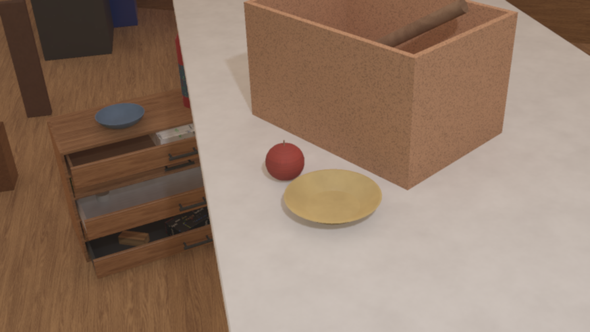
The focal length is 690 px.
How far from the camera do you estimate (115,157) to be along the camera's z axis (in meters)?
2.10

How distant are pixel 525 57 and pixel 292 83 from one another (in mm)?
606

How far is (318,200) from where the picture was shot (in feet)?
3.47

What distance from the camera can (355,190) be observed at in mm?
1069

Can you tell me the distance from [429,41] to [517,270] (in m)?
0.51

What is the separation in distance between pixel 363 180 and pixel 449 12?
1.017 ft

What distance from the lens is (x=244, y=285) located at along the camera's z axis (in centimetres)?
90.2

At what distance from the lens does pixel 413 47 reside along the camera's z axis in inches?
50.86

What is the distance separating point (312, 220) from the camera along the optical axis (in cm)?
98.0

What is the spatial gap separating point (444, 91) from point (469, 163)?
15.6cm

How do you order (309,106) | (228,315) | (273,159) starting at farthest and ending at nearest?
(309,106)
(273,159)
(228,315)

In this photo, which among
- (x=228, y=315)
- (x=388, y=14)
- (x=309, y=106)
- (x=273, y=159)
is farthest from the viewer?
(x=388, y=14)

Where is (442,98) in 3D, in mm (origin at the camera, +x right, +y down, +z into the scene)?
(225, -103, 1052)

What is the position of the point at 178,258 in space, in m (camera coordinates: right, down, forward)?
(-0.394, 0.312, 2.335)

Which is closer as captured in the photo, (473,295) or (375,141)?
(473,295)

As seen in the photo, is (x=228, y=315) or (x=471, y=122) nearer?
(x=228, y=315)

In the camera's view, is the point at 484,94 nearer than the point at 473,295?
No

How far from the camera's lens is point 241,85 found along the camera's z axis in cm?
144.1

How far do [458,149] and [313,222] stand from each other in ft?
0.97

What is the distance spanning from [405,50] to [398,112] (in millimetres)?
315

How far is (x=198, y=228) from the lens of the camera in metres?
2.34

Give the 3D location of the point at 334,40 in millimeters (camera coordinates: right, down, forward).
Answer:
(61, -195, 1075)

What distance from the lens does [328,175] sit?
109.1 cm
